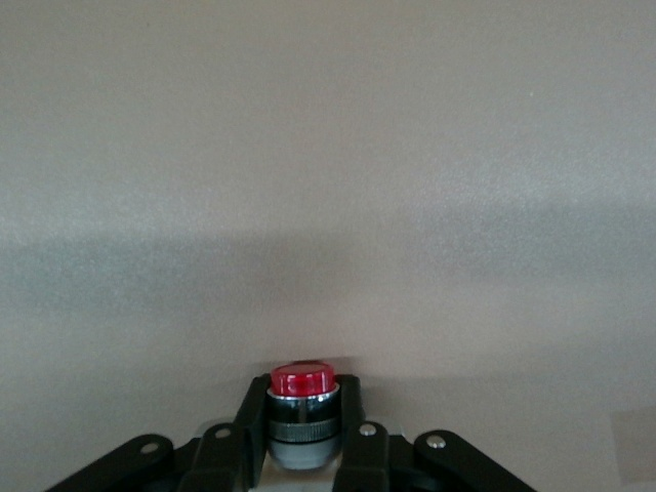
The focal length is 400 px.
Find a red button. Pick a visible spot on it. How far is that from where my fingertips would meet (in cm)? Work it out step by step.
Where the fingertips would meet: at (306, 400), depth ~ 16.4 cm
Red button: at (299, 379), depth ~ 13.2 cm
Forward = object depth - fingertip depth = 13.2 - 16.4 = -3.2 cm
Right of the fingertips ~ 0.0 cm
Down from the fingertips ~ -1.9 cm
Distance = sqrt(forward**2 + right**2 + down**2) = sqrt((-3.2)**2 + 0.0**2 + (-1.9)**2) = 3.7 cm
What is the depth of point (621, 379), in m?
0.15
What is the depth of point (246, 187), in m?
0.15
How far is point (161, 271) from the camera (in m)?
0.15
